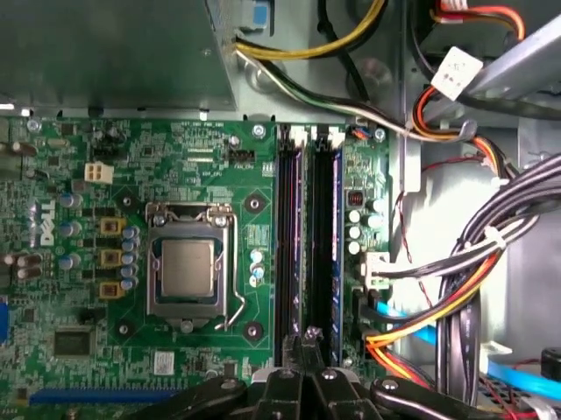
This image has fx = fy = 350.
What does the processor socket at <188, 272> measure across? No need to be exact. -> 30mm
